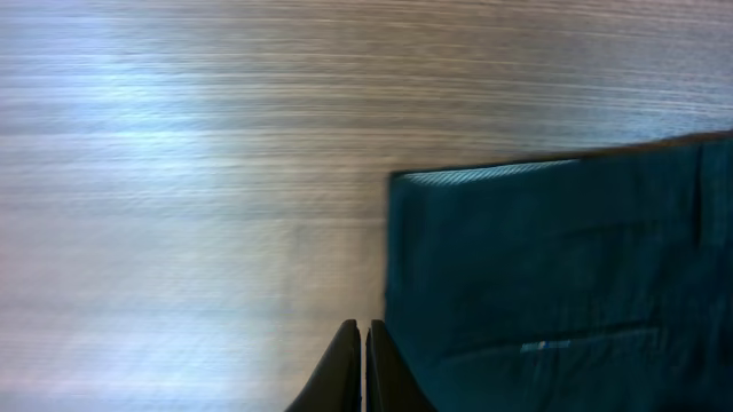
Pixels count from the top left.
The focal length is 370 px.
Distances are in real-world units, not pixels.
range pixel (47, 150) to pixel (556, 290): 10 inches.
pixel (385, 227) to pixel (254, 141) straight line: 3 inches.
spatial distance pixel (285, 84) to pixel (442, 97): 3 inches.
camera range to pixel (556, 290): 8 inches.
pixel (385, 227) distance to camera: 7 inches.
